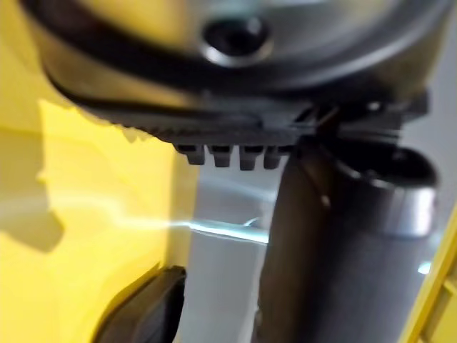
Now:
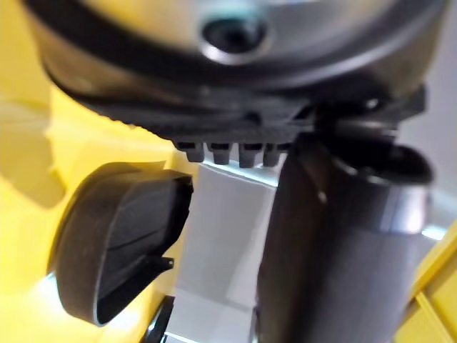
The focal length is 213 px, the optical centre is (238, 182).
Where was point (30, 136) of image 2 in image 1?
[75, 302]
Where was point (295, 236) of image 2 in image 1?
on the gripper
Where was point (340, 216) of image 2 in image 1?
on the gripper
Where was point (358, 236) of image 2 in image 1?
on the gripper
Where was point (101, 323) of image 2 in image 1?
out of view
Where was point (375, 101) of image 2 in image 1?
on the gripper
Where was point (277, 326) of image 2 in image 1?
on the gripper
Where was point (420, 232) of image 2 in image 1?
on the gripper
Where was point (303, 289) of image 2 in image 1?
on the gripper
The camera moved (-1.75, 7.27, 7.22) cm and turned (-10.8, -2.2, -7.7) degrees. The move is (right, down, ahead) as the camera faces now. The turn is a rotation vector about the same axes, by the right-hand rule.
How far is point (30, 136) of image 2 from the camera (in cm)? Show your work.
In image 1: (75, 302)
Lens distortion: small
With the camera's turn undone = (75, 302) rotated by (10.8, 2.2, 7.7) degrees = (88, 232)
Parallax in y = 232 - 136 = 96 px
Pixels from centre = 232 - 182 = 50 px
Depth = (focal length * move down - pixels from centre * move ahead) / parallax = (213 * 7.27 - 50 * 7.22) / 96 = (1548.51 - 361) / 96 = 1187.51 / 96 = 12.4 cm
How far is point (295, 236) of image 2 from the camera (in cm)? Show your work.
In image 1: it moves with the camera, so can't triangulate
Estimated depth: about 5.6 cm
